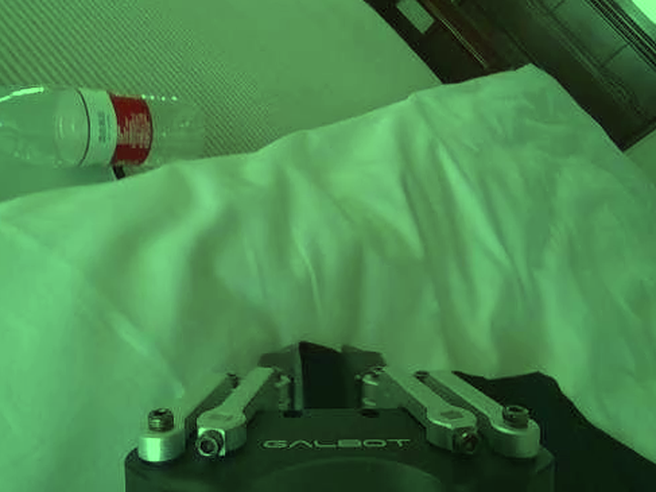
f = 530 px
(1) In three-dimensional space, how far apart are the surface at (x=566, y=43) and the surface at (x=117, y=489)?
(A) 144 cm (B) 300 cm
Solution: (B)
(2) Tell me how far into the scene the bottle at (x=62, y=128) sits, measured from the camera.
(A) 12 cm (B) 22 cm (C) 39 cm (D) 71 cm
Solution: (C)
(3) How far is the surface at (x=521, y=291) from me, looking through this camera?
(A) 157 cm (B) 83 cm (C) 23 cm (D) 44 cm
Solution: (D)
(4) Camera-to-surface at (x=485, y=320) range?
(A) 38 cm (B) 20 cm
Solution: (A)
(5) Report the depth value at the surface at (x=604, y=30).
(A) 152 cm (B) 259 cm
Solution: (B)
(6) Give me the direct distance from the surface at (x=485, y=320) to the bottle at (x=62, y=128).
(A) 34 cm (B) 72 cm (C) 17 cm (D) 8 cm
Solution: (A)
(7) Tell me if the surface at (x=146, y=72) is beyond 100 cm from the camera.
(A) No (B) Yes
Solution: (A)
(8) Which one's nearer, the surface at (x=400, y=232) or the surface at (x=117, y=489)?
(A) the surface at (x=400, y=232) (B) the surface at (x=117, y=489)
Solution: (B)
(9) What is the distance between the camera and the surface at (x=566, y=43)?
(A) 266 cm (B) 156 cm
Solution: (A)
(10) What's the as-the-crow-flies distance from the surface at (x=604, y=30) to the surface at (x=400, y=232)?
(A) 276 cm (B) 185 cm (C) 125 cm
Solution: (A)
